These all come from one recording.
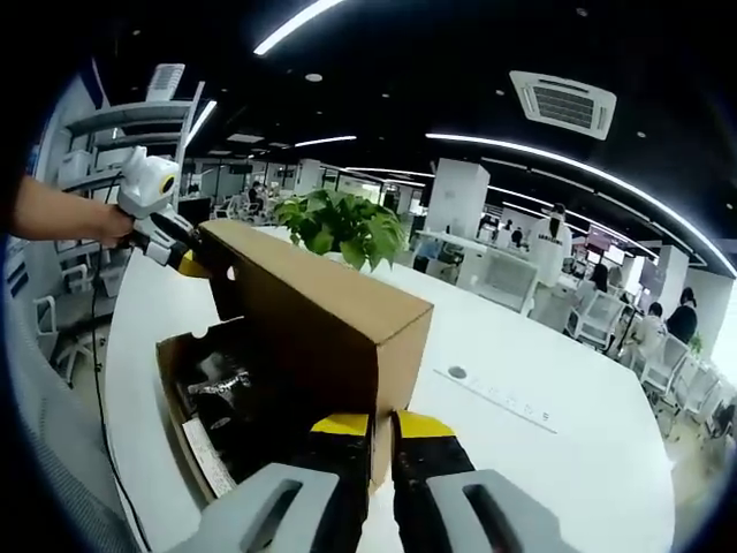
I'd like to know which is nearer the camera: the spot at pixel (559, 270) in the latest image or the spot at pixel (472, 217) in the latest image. The spot at pixel (559, 270) in the latest image
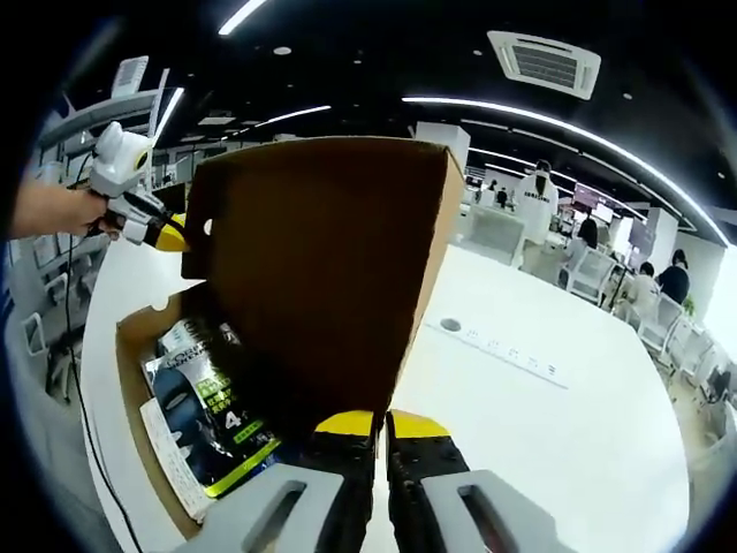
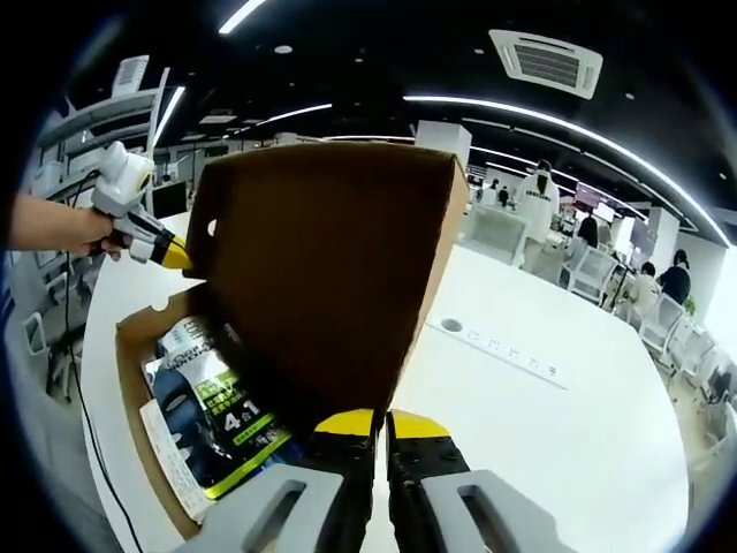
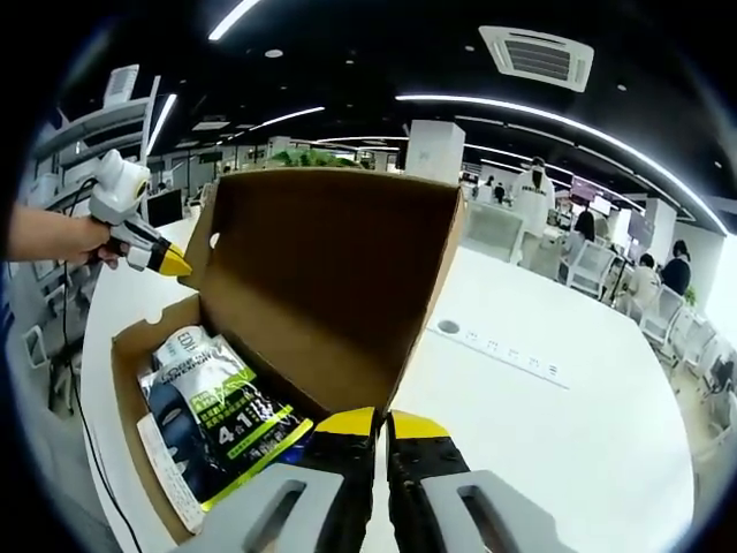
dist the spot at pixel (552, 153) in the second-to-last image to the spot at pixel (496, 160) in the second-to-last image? Approx. 5.3ft
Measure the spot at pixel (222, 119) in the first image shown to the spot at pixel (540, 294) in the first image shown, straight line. Approx. 20.3ft
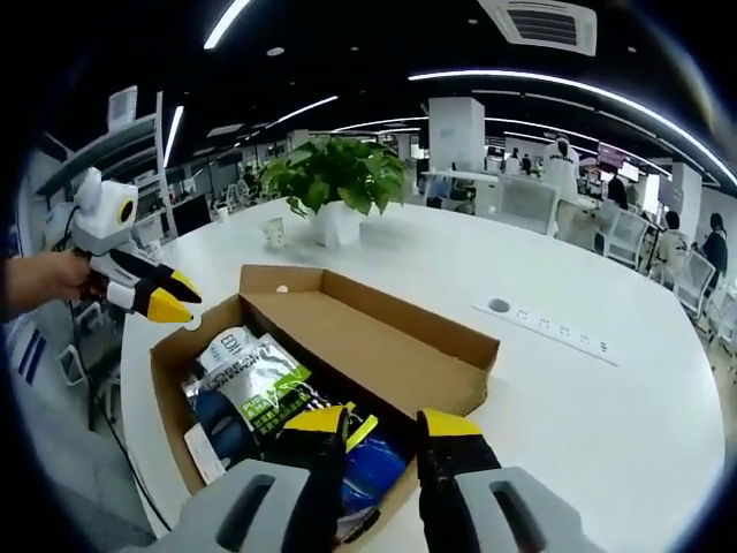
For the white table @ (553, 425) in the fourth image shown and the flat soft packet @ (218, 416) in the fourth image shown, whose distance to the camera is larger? The white table
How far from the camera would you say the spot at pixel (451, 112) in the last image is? Approx. 12.6ft
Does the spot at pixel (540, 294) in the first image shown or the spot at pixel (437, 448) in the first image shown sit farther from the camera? The spot at pixel (540, 294) in the first image shown
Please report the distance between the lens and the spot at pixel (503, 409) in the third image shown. Approx. 0.9ft
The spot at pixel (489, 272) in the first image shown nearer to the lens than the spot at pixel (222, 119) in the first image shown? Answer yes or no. Yes
